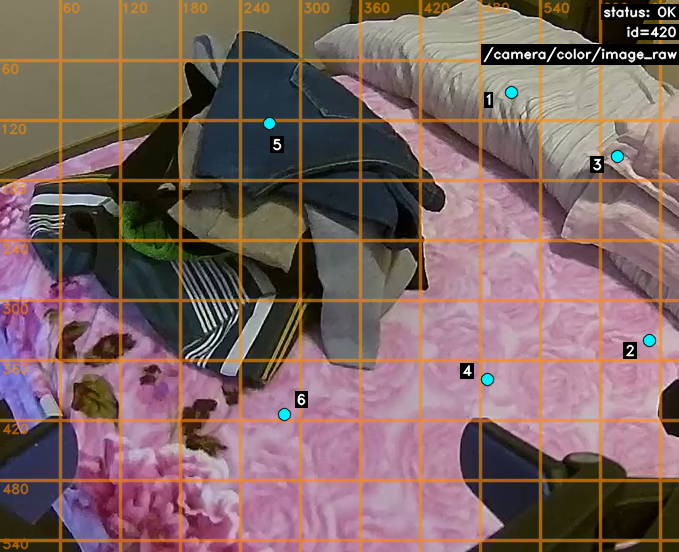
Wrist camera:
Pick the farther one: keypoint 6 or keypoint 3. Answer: The farther one is keypoint 3.
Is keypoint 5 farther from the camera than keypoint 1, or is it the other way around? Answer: It would be keypoint 1.
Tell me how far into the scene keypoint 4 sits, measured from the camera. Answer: Close to 72.8 cm.
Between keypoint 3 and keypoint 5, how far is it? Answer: That's roughly 51.4 cm.
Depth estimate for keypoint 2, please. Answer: The camera is 80.5 cm from keypoint 2.
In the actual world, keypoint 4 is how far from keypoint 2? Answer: It's about 29.0 cm.
